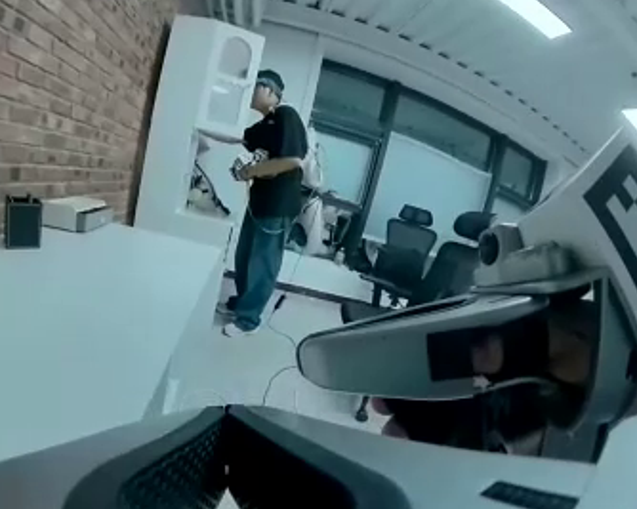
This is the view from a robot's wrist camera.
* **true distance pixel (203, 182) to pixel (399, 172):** 2.4 m
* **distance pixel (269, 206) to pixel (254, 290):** 0.5 m
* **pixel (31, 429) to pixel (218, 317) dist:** 1.9 m
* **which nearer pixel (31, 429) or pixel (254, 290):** pixel (31, 429)
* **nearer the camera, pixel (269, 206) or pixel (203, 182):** pixel (269, 206)
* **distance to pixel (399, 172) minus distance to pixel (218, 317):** 1.5 m
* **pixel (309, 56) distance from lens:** 2.6 m
